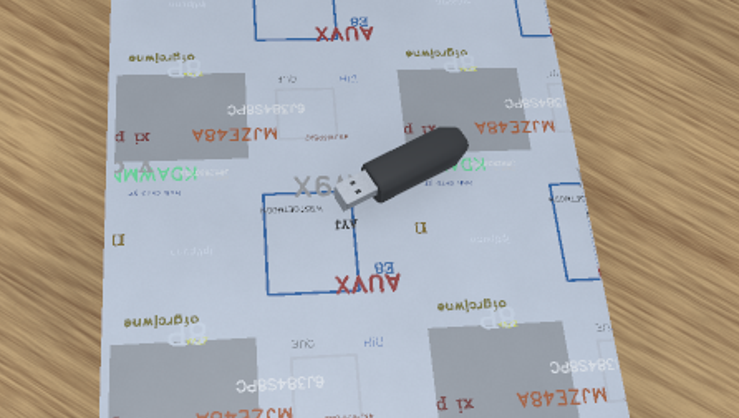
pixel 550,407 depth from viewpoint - 32.8 cm
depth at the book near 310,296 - 33.7 cm
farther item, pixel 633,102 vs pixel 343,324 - pixel 633,102
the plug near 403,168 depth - 34.7 cm
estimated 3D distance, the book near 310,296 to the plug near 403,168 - 5.1 cm
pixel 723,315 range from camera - 38.2 cm
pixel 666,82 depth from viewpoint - 42.6 cm
